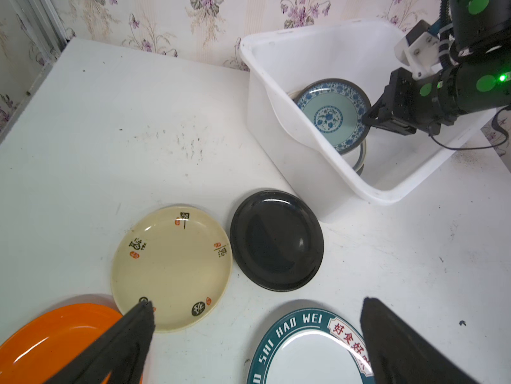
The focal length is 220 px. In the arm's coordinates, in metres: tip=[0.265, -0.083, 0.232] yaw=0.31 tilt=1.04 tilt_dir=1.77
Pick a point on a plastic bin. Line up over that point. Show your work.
Plastic bin: at (275, 133)
Spot straight below the gripper: (224, 327)
Offset right in the image ≈ 0.061 m
Offset up in the image ≈ 0.265 m
Image right, in the arm's axes = (cos(yaw), sin(yaw)) = (cos(0.31), sin(0.31)) = (0.952, 0.305)
Image up, in the arm's axes = (-sin(yaw), cos(yaw)) = (-0.305, 0.952)
Move = offset right × image right + offset up × image up = 0.061 × (0.952, 0.305) + 0.265 × (-0.305, 0.952) = (-0.023, 0.271) m
Target = tip + move = (0.265, -0.083) + (-0.023, 0.271) = (0.242, 0.188) m
Distance to move = √((-0.023)² + 0.271²) = 0.272 m
Lined up to begin with (within 0.02 m)? 0.272 ≥ 0.02, so no
